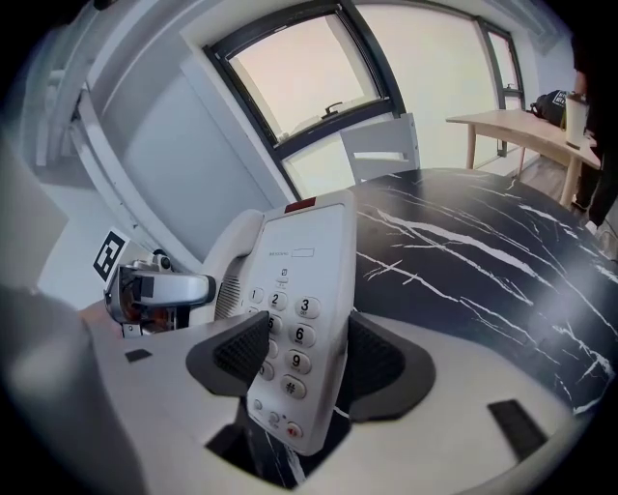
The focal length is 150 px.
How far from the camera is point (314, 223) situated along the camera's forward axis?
0.111 metres

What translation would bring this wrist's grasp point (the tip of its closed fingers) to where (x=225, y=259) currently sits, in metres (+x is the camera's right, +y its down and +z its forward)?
(-0.072, -0.038, 0.020)

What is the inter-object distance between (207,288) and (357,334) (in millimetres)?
113

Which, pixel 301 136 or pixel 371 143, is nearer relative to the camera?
pixel 371 143

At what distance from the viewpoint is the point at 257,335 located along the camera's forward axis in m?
0.077

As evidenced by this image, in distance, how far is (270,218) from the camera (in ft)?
0.436

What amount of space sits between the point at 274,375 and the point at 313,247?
0.330 feet

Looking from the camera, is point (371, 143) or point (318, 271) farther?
point (371, 143)

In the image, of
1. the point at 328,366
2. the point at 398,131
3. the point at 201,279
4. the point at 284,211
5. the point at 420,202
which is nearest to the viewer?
the point at 328,366

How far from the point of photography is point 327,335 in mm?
79

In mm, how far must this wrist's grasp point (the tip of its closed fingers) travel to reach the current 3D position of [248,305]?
44

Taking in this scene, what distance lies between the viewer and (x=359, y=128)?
43.9cm

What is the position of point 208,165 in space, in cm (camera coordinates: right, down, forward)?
(-51.6, -39.8, 60.6)

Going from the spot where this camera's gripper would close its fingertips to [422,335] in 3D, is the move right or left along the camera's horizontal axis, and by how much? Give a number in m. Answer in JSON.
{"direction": "right", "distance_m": 0.058}

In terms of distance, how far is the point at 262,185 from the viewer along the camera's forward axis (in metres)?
0.706

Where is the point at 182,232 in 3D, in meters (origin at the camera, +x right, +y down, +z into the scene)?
(-0.847, -0.075, 0.791)

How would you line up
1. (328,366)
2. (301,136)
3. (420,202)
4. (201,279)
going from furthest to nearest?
(301,136) > (420,202) > (201,279) > (328,366)

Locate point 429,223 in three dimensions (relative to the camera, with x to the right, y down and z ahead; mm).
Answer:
(193, -32, 195)

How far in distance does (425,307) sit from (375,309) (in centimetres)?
5.7

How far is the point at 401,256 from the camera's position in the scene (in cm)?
18.5

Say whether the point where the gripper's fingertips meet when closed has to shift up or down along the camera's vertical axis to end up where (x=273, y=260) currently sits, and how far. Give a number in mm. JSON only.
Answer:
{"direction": "up", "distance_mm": 40}

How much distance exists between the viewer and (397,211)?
251mm

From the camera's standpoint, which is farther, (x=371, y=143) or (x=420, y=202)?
(x=371, y=143)

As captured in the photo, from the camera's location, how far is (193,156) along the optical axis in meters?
0.561

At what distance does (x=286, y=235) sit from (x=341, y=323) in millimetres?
76

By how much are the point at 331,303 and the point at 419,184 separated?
350 millimetres

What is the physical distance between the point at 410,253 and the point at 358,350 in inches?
6.53
